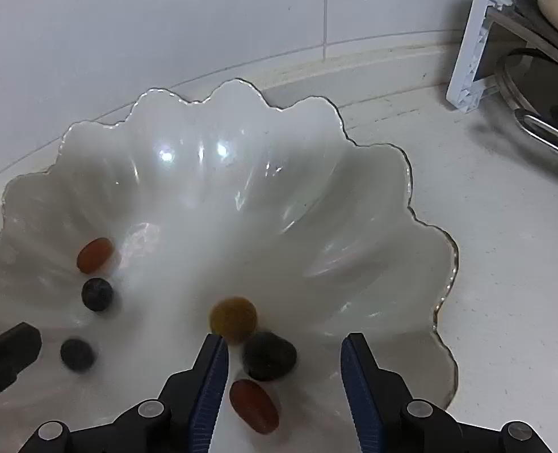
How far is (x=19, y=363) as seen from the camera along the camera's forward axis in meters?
0.11

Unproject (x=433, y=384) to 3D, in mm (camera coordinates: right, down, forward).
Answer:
(62, 63, 120)

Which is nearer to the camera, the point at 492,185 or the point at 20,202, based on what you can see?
the point at 20,202

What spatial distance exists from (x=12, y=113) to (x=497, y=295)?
1.218ft

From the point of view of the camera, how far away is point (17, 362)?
0.11 m

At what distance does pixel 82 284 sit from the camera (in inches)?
8.40

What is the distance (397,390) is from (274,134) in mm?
184

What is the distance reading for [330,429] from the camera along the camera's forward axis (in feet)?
0.49

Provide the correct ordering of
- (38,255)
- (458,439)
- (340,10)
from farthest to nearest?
(340,10), (38,255), (458,439)

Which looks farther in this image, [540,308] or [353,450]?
[540,308]

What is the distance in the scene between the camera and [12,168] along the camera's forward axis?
22.4 centimetres

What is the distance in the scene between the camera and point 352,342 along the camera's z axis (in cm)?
10.6

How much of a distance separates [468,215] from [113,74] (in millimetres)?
285

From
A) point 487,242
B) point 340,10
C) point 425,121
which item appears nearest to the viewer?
point 487,242

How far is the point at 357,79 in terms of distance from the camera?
0.30 meters

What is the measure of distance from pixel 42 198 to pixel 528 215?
378 millimetres

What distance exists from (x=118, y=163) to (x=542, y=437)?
350 mm

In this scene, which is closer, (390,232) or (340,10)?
(390,232)

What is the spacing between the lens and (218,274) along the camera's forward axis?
219 millimetres

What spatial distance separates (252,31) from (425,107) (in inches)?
7.33

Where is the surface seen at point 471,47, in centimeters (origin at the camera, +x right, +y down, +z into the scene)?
(16.2, -15.5, 23.7)

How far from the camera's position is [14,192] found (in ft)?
0.63

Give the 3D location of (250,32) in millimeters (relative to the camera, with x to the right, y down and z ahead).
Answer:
(-22, -149, 238)
